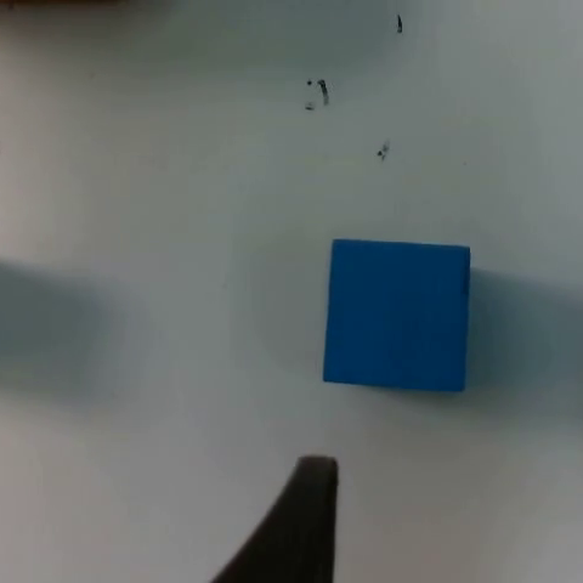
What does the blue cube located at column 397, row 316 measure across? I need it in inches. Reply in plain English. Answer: From the image, the width of the blue cube located at column 397, row 316 is estimated at 1.9 inches.
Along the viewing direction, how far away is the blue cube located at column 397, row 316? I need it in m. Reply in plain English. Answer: From the lens, the blue cube located at column 397, row 316 is about 0.256 metres away.
